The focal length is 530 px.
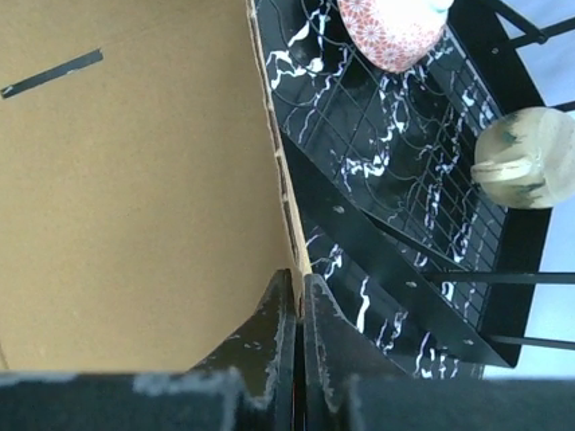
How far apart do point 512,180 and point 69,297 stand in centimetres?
41.4

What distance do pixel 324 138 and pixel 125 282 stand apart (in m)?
0.274

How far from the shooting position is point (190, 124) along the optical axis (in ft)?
0.560

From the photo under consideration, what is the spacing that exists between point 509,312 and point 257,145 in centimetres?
43.1

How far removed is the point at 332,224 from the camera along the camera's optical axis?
37.7 cm

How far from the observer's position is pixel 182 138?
0.565ft

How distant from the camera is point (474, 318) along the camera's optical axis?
21.06 inches

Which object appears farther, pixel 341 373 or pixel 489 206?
pixel 489 206

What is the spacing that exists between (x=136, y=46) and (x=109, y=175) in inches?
1.74

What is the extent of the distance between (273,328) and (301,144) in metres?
0.323

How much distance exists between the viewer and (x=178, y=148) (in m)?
0.173

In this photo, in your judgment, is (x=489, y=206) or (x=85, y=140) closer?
(x=85, y=140)

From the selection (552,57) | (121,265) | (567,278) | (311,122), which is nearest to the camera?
(121,265)

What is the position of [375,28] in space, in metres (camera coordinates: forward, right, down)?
(0.413, 0.070, -0.148)

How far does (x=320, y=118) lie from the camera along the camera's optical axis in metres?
0.430

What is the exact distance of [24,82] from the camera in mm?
181

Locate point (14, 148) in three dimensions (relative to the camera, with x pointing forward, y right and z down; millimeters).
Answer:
(190, -98, -24)

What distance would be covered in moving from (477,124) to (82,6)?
1.690 ft

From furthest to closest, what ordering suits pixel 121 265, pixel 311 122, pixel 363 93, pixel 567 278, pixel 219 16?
pixel 363 93, pixel 311 122, pixel 567 278, pixel 121 265, pixel 219 16

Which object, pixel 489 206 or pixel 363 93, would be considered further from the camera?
pixel 489 206

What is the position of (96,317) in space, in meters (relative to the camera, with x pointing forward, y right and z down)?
(0.193, -0.070, 0.037)

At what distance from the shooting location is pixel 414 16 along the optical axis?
41.0 cm

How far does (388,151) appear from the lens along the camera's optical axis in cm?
48.7
